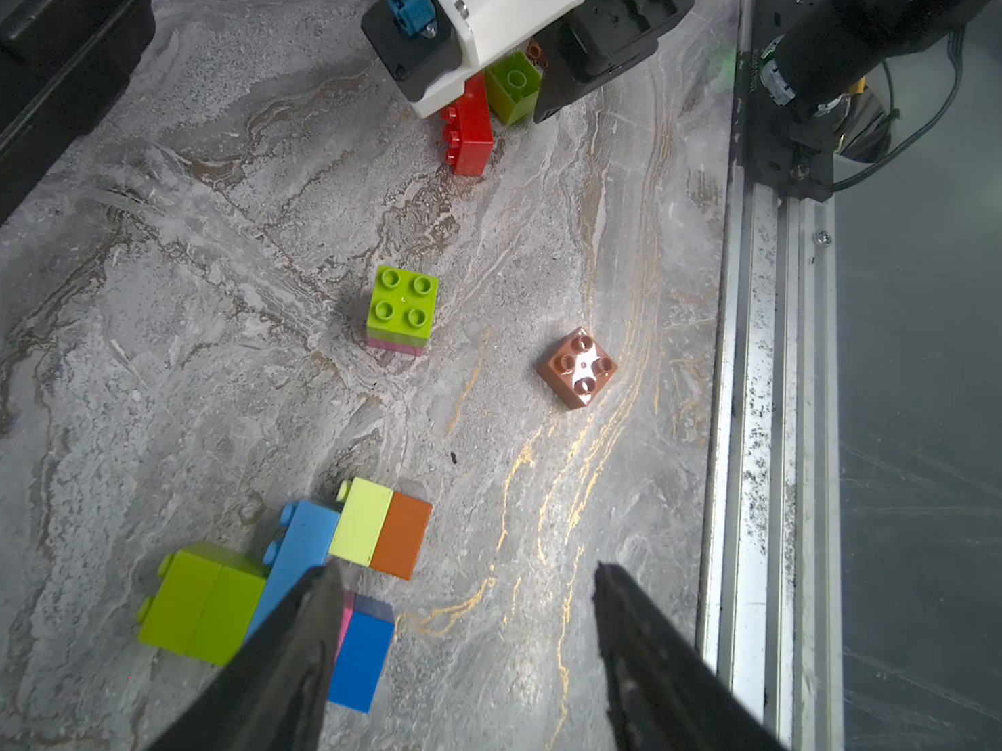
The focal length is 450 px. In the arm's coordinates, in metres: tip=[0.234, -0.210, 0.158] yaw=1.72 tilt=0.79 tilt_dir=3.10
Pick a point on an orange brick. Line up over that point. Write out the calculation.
Orange brick: at (399, 545)
Spot straight below the gripper: (419, 536)
Gap right in the picture ≈ -0.009 m
Gap up in the picture ≈ -0.004 m
Picture right, in the arm's axes = (cos(yaw), sin(yaw)) = (cos(1.72), sin(1.72)) = (-0.149, 0.989)
Picture up, in the arm's axes = (-sin(yaw), cos(yaw)) = (-0.989, -0.149)
Move = gap right × picture right + gap up × picture up = -0.009 × (-0.149, 0.989) + (-0.004) × (-0.989, -0.149) = (0.005, -0.008) m
Goal = tip + move = (0.234, -0.210) + (0.005, -0.008) = (0.239, -0.218) m
Length of the move = √(0.005² + (-0.008)²) = 0.009 m
Lined up before moving (within 0.02 m)? 0.009 < 0.02, so yes
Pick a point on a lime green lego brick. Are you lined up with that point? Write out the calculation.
Lime green lego brick: at (363, 497)
Spot straight below the gripper: (419, 536)
Gap right in the picture ≈ -0.025 m
Gap up in the picture ≈ 0.016 m
Picture right, in the arm's axes = (cos(yaw), sin(yaw)) = (cos(1.72), sin(1.72)) = (-0.149, 0.989)
Picture up, in the arm's axes = (-sin(yaw), cos(yaw)) = (-0.989, -0.149)
Move = gap right × picture right + gap up × picture up = -0.025 × (-0.149, 0.989) + 0.016 × (-0.989, -0.149) = (-0.012, -0.027) m
Goal = tip + move = (0.234, -0.210) + (-0.012, -0.027) = (0.222, -0.237) m
Length of the move = √((-0.012)² + (-0.027)²) = 0.030 m
Lined up (within 0.02 m)? 0.030 ≥ 0.02, so no
